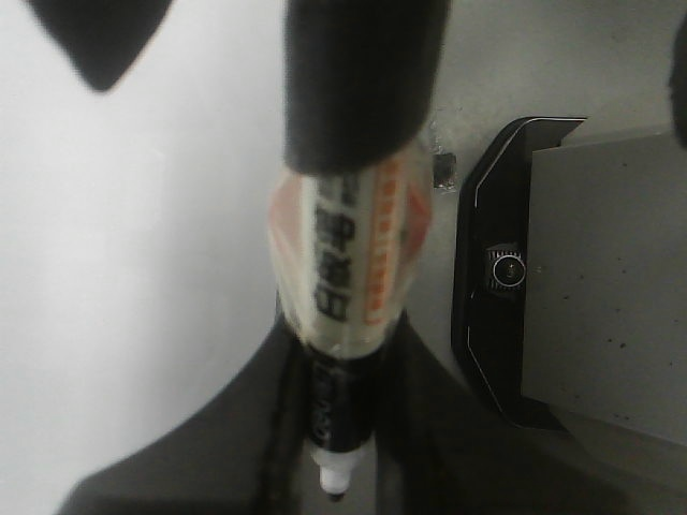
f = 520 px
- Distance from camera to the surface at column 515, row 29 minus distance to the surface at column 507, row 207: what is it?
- About 14.5cm.
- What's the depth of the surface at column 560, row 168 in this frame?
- Depth: 74.5cm.
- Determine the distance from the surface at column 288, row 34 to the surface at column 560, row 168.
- Roughly 74.7cm in a straight line.
